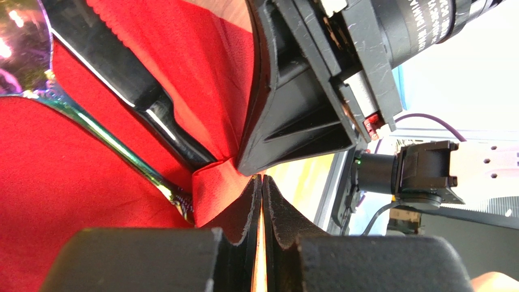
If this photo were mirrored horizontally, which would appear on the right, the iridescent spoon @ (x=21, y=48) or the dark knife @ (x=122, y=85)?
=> the iridescent spoon
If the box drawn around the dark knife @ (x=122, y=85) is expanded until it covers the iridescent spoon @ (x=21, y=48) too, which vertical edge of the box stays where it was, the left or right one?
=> right
